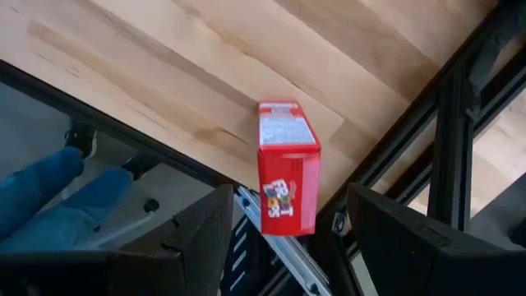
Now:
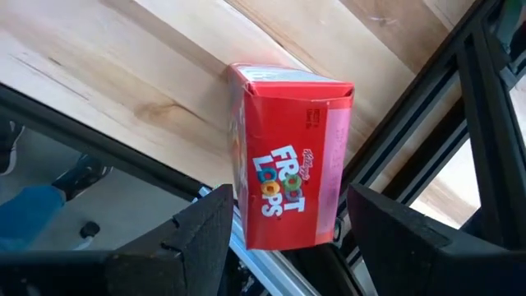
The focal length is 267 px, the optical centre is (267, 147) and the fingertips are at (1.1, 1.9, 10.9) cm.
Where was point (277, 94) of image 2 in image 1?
[274, 152]
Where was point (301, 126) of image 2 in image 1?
[288, 169]
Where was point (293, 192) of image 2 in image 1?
[286, 205]
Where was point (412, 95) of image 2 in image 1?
[405, 121]
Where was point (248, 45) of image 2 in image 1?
[272, 87]
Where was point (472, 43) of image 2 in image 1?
[452, 83]
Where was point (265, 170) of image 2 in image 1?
[269, 192]
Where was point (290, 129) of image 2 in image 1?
[282, 170]
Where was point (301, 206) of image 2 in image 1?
[290, 213]
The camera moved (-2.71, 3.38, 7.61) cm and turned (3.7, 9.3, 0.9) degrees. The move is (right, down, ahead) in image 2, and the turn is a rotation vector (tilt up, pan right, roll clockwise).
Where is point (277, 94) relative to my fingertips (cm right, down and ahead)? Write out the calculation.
Match in image 1: (274, 152)
Lens distortion: small
Corrected for the turn = (274, 152) rotated by (-3.7, -9.3, -0.9) degrees = (231, 170)
Parallax in y = 170 − 94 = 76 px
Pixels from centre = 170 − 147 = 23 px
Depth = (focal length × move down − pixels from centre × move ahead) ÷ parallax = (267 × 3.38 − 23 × 7.61) ÷ 76 = (902.46 − 175.03) ÷ 76 = 727.43 ÷ 76 = 9.6 cm
Right of the camera = (x − centre x) × depth ÷ focal length = (277 − 267) × 9.6 ÷ 267 = 0.4 cm
Down from the camera = (y − centre y) × depth ÷ focal length = (94 − 147) × 9.6 ÷ 267 = -1.9 cm
From the fingertips = (right, down, depth) − fingertips = (0.4, -1.9, 9.6) − (1.1, 1.9, 10.9) = (-0.7, -3.8, -1.3) cm
Between the fingers? no
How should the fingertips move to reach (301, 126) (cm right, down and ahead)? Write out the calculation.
Match in image 1: (288, 169)
Lens distortion: small
Corrected for the turn = (288, 169) rotated by (-3.7, -9.3, -0.9) degrees = (245, 187)
Parallax in y = 187 − 126 = 61 px
Pixels from centre = 187 − 147 = 40 px
Depth = (focal length × move down − pixels from centre × move ahead) ÷ parallax = (267 × 3.38 − 40 × 7.61) ÷ 61 = (902.46 − 304.4) ÷ 61 = 598.06 ÷ 61 = 9.8 cm
Right of the camera = (x − centre x) × depth ÷ focal length = (301 − 267) × 9.8 ÷ 267 = 1.2 cm
Down from the camera = (y − centre y) × depth ÷ focal length = (126 − 147) × 9.8 ÷ 267 = -0.8 cm
From the fingertips = (right, down, depth) − fingertips = (1.2, -0.8, 9.8) − (1.1, 1.9, 10.9) = (0.1, -2.7, -1.1) cm
Between the fingers? no
